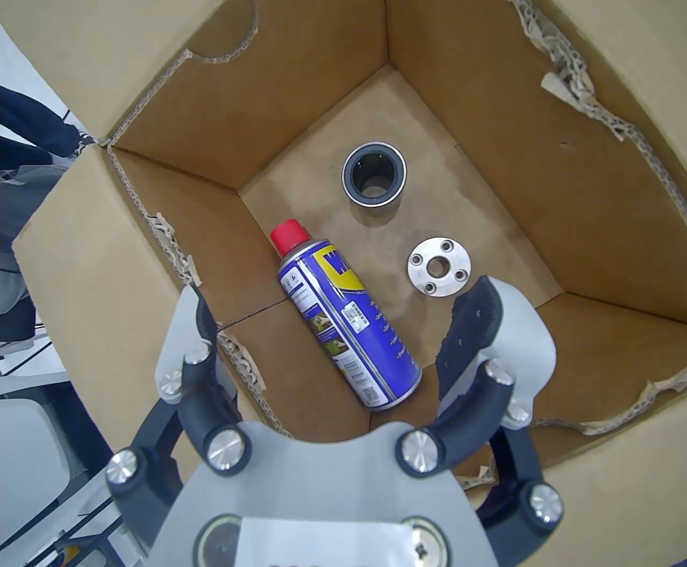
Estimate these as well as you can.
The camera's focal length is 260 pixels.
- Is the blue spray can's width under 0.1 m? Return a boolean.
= True
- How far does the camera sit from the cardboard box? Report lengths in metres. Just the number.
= 0.200
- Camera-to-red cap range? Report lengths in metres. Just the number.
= 0.251
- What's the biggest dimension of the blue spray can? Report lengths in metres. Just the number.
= 0.199
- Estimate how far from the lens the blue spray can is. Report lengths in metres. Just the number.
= 0.228
